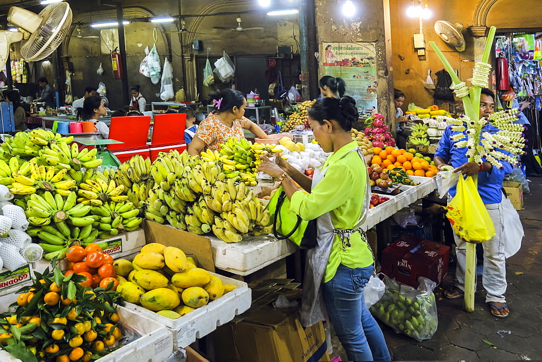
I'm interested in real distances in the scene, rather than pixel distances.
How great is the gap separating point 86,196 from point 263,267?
1143 millimetres

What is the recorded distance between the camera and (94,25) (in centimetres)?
1588

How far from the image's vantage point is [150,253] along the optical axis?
232cm

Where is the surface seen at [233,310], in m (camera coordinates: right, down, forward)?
(-0.18, 0.63, 2.23)

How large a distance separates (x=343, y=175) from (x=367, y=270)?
2.04 ft

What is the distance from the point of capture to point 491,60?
9461 mm

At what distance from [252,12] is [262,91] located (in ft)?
7.90

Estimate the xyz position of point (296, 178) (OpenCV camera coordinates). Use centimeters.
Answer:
(16, -2, 294)

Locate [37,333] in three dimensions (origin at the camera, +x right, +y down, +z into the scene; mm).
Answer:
(-921, 602, 1808)

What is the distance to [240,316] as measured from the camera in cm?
272

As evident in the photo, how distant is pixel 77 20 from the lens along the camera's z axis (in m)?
16.1

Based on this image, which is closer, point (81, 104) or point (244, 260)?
point (244, 260)

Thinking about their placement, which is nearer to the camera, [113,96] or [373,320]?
[373,320]

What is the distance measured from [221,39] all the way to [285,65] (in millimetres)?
2198

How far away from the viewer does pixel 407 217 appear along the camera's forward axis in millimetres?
5184

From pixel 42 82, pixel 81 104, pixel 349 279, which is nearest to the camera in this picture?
pixel 349 279

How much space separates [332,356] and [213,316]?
1540mm

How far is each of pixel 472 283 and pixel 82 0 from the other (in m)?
16.2

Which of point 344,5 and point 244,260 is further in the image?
point 344,5

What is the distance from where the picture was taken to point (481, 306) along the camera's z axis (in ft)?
13.9

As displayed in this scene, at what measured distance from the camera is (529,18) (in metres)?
8.88

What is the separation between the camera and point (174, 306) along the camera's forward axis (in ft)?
7.02

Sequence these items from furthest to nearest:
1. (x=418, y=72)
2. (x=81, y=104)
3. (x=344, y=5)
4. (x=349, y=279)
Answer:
(x=81, y=104) > (x=418, y=72) > (x=344, y=5) > (x=349, y=279)
